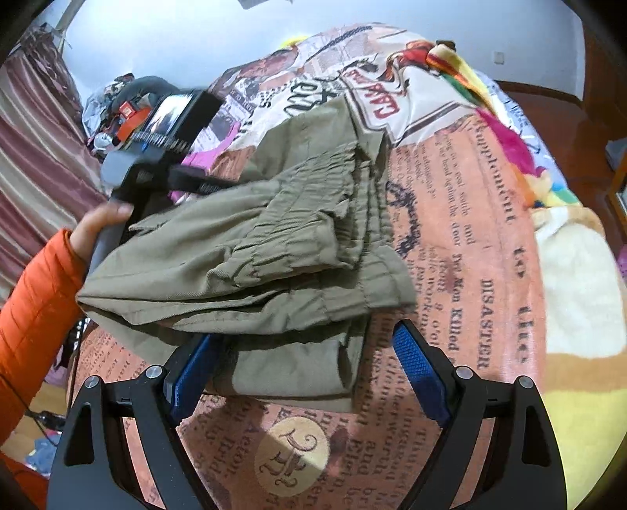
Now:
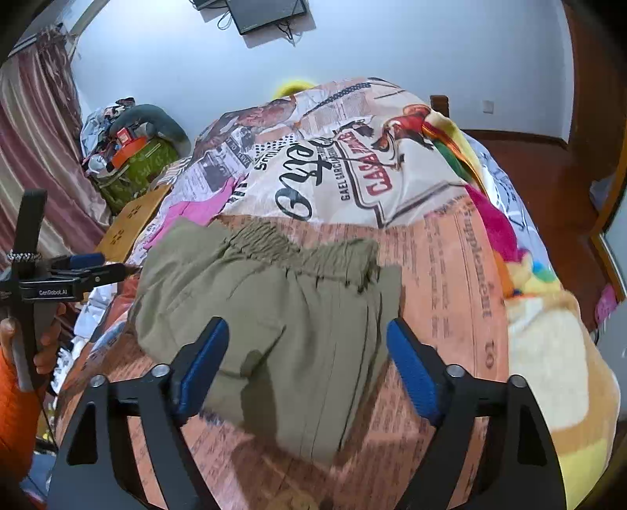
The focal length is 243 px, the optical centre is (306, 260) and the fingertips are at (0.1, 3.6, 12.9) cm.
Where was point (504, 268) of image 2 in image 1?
[523, 179]
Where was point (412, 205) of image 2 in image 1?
[421, 124]
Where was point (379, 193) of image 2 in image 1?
[387, 116]
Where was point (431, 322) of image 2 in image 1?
[451, 230]
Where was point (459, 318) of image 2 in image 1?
[482, 223]
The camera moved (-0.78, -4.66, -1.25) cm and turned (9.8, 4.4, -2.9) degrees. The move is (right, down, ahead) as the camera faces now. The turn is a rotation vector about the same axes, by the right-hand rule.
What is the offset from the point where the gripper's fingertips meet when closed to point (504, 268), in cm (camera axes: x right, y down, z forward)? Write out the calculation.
In image 1: (523, 179)
Lens distortion: too large to triangulate
Estimated depth ≈ 18.6 cm
Right of the camera ≈ 20.2 cm
Down from the camera ≈ 0.8 cm
Offset = (right, down, depth) − fingertips = (20.2, 0.8, 18.6) − (0.1, 3.6, 12.9) = (20.1, -2.8, 5.7) cm
Between the fingers? no
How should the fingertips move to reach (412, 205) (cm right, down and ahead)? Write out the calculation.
In image 1: (421, 124)
Lens distortion: too large to triangulate
Estimated depth ≈ 29.0 cm
Right of the camera ≈ 13.9 cm
Down from the camera ≈ -7.2 cm
Offset = (right, down, depth) − fingertips = (13.9, -7.2, 29.0) − (0.1, 3.6, 12.9) = (13.8, -10.8, 16.1) cm
Between the fingers? no
